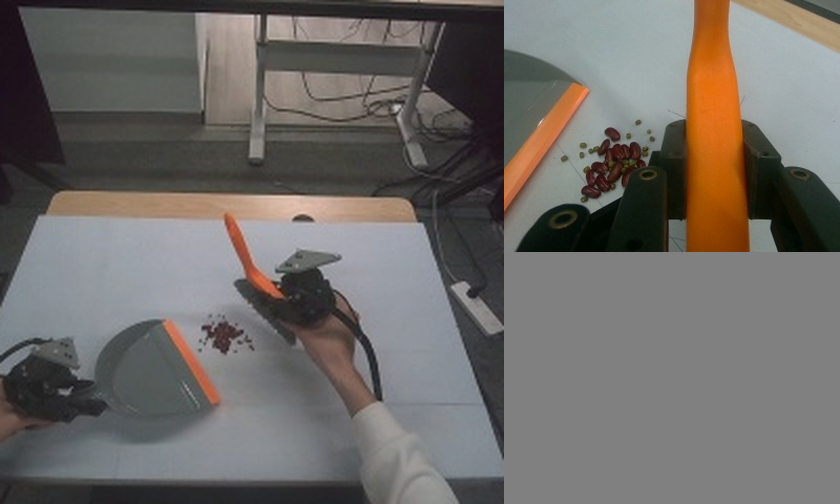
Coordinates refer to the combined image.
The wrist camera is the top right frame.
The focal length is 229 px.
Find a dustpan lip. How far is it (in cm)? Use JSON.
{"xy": [525, 157], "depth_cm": 18.3}
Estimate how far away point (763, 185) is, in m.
0.077
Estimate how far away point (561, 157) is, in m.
0.189
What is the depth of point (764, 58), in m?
0.266
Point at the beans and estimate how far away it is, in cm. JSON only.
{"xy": [611, 165], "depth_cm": 18.3}
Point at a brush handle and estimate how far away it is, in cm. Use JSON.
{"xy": [714, 132], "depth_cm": 9.0}
